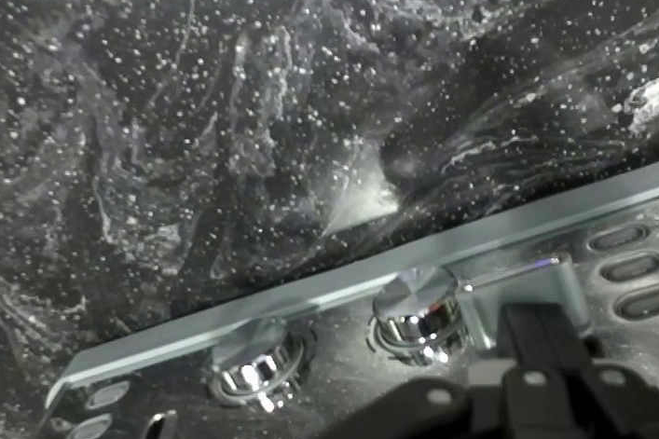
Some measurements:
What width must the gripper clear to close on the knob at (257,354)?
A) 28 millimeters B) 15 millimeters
A

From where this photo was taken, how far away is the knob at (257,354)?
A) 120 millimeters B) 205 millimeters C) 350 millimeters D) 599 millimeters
B

